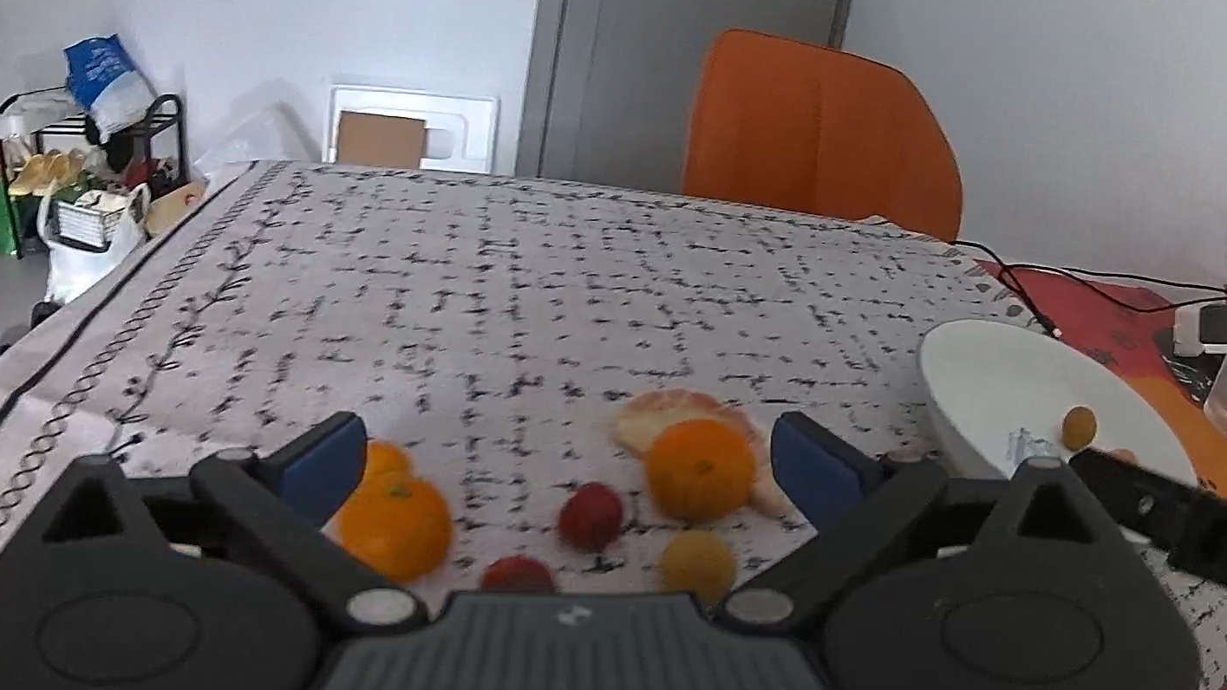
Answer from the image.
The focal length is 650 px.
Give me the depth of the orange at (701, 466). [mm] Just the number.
229
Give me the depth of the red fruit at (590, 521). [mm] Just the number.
217
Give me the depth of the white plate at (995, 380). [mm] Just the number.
341
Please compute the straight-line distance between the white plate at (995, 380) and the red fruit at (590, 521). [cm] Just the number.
28.8
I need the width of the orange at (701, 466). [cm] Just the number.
4.2
